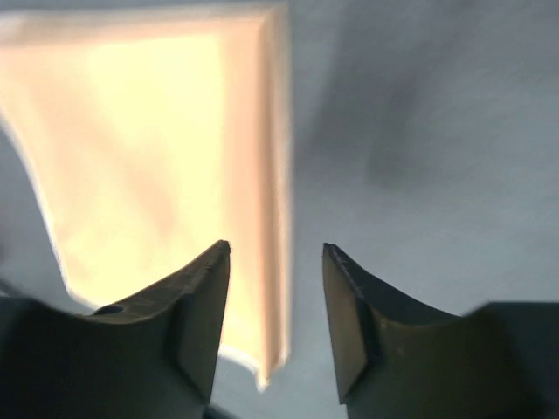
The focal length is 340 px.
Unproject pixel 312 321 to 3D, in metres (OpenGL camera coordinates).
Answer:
(0.022, -0.079, -0.241)

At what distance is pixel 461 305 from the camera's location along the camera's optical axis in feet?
0.621

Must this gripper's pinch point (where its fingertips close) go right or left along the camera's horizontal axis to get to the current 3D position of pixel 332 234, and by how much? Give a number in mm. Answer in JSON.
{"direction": "right", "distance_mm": 34}

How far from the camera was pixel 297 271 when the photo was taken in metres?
0.228

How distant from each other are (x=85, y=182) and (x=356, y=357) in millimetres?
275

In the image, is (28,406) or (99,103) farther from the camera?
(99,103)

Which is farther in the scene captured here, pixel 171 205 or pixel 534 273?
pixel 171 205

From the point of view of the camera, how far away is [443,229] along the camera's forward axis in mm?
176

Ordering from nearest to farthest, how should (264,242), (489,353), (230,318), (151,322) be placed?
1. (489,353)
2. (151,322)
3. (264,242)
4. (230,318)

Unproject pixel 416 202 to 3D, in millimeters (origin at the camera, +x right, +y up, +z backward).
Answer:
(70, 3, -177)

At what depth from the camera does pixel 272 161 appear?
0.202 metres

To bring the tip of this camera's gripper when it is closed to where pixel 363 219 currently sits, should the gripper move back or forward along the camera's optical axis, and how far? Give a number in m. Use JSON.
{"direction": "forward", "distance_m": 0.044}

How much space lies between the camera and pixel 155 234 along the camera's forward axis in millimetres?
271

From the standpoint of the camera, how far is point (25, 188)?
321mm

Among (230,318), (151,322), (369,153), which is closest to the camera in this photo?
(151,322)

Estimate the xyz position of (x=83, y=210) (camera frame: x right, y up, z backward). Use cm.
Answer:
(-17.4, -0.1, -29.8)

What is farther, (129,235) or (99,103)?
(129,235)

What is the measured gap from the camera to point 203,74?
0.197 m

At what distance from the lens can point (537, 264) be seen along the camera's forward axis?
0.539 feet

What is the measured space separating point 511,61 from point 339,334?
0.128 m

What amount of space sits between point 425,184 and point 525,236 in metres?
0.052

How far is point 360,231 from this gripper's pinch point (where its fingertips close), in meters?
0.068

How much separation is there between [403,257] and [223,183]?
119 millimetres

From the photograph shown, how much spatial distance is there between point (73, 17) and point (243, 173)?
0.149 metres

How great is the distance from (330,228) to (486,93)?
0.103m

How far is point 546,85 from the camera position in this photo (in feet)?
0.447

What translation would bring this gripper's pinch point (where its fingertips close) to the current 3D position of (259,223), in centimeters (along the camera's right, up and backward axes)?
(-1.1, 0.9, -7.5)
